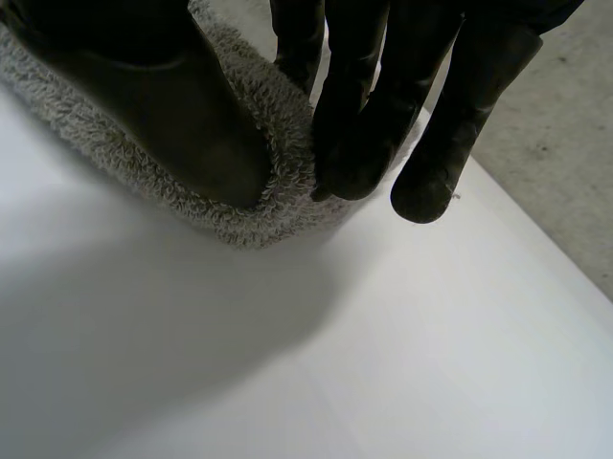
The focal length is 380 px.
<question>Does the spot at column 591, row 234 appear deeper in the image than the spot at column 127, row 374? (yes/no)</question>
<answer>yes</answer>
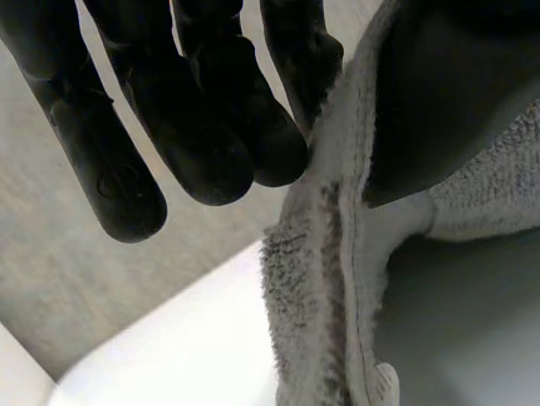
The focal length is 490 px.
<question>Does the spot at column 104, row 303 appear deeper in the image than the spot at column 192, row 390? (yes/no)</question>
<answer>yes</answer>
